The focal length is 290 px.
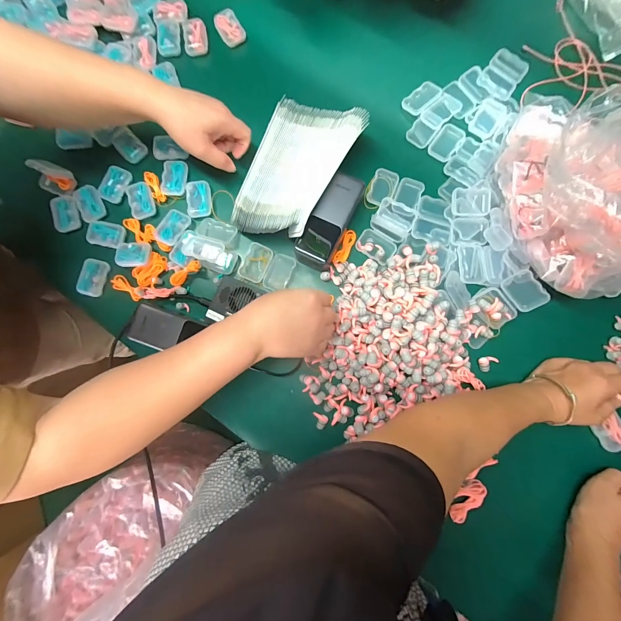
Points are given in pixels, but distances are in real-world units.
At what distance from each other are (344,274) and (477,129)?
0.30 metres

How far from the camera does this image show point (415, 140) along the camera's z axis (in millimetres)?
462

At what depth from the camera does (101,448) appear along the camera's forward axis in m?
0.26

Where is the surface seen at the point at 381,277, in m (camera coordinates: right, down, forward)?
(0.097, -0.045, 0.403)

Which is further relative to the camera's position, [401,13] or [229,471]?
[401,13]

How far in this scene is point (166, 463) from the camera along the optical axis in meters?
0.78

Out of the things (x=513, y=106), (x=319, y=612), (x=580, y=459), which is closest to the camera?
(x=319, y=612)

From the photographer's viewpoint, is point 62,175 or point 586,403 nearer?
point 586,403

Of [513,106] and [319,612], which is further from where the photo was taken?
[513,106]

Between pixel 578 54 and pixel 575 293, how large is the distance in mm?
391

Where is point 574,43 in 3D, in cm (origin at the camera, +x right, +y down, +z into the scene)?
(41.0, -41.5, 45.7)

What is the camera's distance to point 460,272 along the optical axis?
40.2 cm

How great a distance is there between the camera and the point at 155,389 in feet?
0.90

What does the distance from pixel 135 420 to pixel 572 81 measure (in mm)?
754

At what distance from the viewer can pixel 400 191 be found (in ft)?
1.46

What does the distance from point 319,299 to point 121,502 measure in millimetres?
821

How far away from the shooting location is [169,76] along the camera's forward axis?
47.8 cm

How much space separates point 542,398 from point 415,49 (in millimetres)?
581

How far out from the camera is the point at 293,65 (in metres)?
0.50

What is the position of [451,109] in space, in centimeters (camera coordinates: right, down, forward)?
(21.6, -30.7, 45.0)

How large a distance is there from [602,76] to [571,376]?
463mm

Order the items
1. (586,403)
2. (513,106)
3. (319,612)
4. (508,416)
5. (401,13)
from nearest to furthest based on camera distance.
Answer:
1. (319,612)
2. (508,416)
3. (586,403)
4. (513,106)
5. (401,13)

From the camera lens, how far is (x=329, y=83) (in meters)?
0.50
